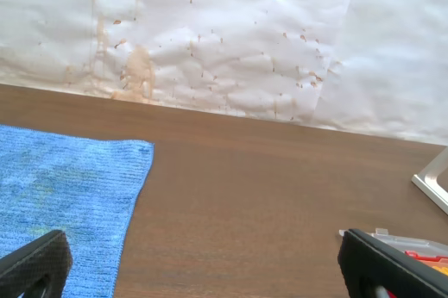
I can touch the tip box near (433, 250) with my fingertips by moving 28.0 centimeters to the right, 19.8 centimeters down and 19.7 centimeters forward.
